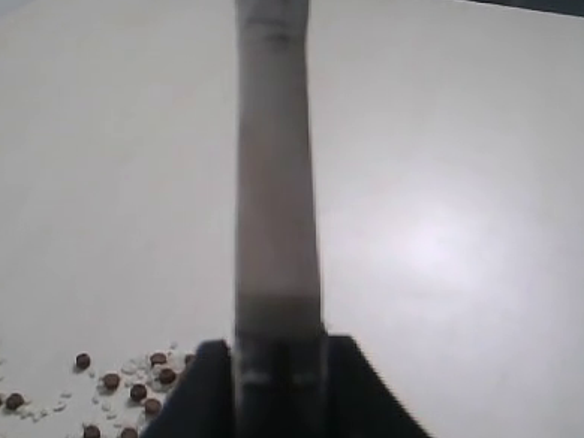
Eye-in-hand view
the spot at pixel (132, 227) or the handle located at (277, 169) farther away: spot at pixel (132, 227)
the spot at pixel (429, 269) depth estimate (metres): 0.448
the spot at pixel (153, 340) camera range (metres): 0.379
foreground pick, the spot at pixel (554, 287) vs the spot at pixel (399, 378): spot at pixel (399, 378)
